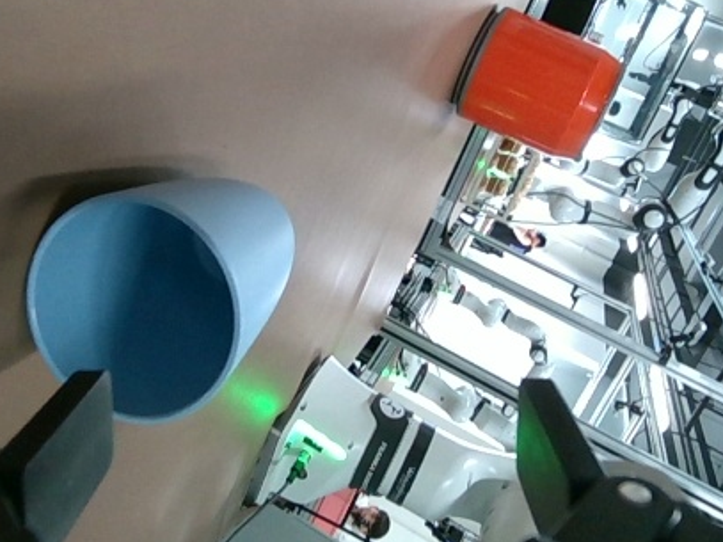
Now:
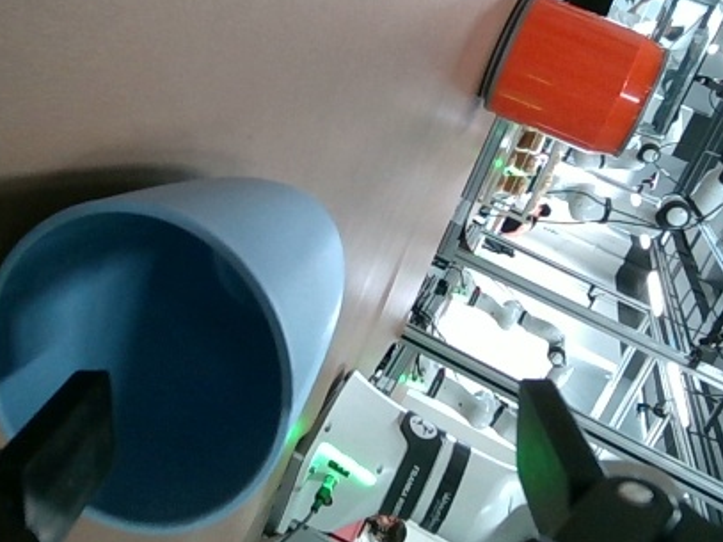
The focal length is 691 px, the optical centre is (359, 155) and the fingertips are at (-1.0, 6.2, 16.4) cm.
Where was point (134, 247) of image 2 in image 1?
[133, 229]
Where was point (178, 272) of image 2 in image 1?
[166, 249]
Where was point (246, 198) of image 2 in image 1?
[215, 194]
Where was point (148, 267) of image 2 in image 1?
[143, 244]
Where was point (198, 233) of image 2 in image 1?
[178, 218]
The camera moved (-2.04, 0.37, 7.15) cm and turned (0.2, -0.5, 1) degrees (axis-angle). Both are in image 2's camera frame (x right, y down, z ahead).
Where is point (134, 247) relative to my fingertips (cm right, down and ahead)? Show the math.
Same point in image 1: (133, 229)
Lens distortion: small, but the shift is too small to rely on once the turn is undone
Estimated depth ~ 20.0 cm
Right of the camera = (x - centre x) * depth / focal length = (134 - 359) * 20.0 / 691 = -6.5 cm
Down from the camera = (y - centre y) * depth / focal length = (247 - 155) * 20.0 / 691 = 2.7 cm
Offset = (right, down, depth) - fingertips = (-6.5, 2.7, 20.0) - (-1.0, 6.2, 16.4) = (-5.5, -3.5, 3.6) cm
Between the fingers? no
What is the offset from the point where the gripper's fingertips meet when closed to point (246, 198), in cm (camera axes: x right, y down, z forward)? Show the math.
Same point in image 1: (215, 194)
Lens distortion: small
Without the rotation = (215, 194) rotated by (-0.2, 0.5, -1) degrees = (222, 199)
Disparity in x = 222 - 246 = -24 px
Pixels from centre = 222 - 359 = -137 px
Depth = (focal length * move right - pixels from centre * move ahead) / disparity = (691 * (-2.04) - (-137) * 7.15) / (-24) = (-1409.64 - (-979.55)) / (-24) = -430.09 / (-24) = 17.9 cm
Right of the camera = (x - centre x) * depth / focal length = (246 - 359) * 17.9 / 691 = -2.9 cm
Down from the camera = (y - centre y) * depth / focal length = (198 - 155) * 17.9 / 691 = 1.1 cm
Offset = (right, down, depth) - fingertips = (-2.9, 1.1, 17.9) - (-1.0, 6.2, 16.4) = (-1.9, -5.1, 1.5) cm
Between the fingers? no
